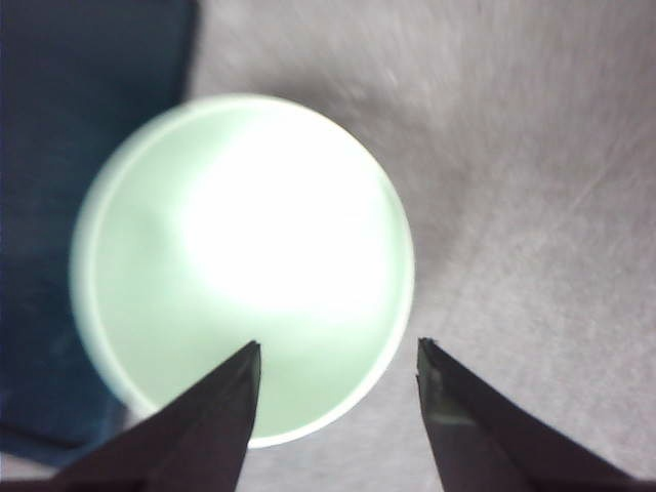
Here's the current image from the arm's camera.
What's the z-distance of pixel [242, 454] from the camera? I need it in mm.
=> 106
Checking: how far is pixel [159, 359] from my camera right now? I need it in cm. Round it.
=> 21
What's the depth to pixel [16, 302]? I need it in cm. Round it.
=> 26
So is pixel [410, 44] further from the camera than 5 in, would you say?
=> yes
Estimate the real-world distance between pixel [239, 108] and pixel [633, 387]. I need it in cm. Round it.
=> 21
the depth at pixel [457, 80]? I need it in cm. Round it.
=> 22
